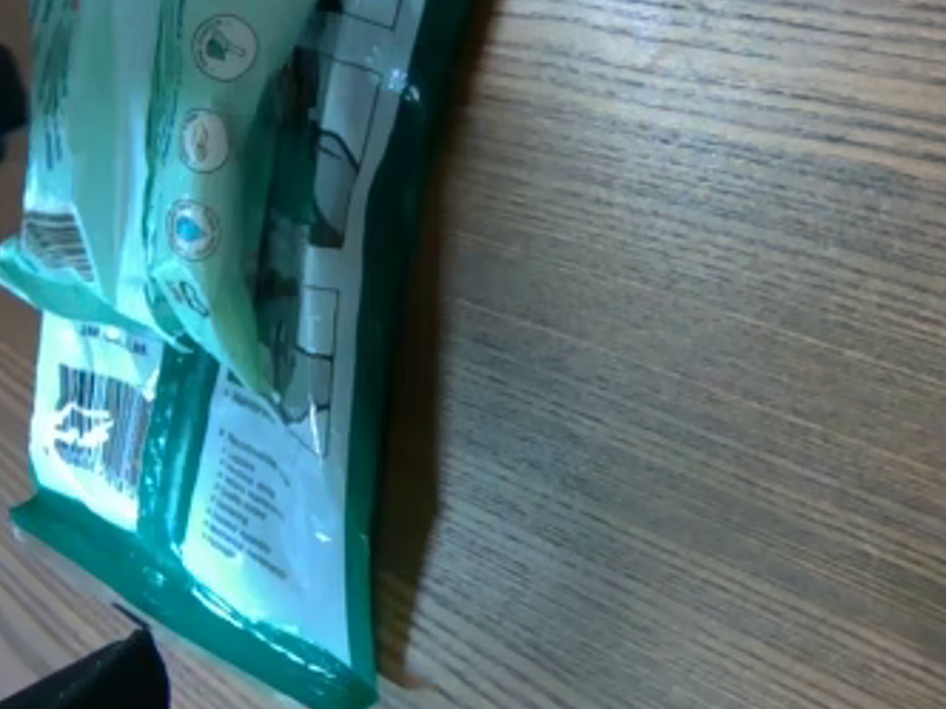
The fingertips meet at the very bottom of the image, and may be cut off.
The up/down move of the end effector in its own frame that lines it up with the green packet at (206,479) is 62 millimeters down.
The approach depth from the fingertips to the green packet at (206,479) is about 136 millimeters.
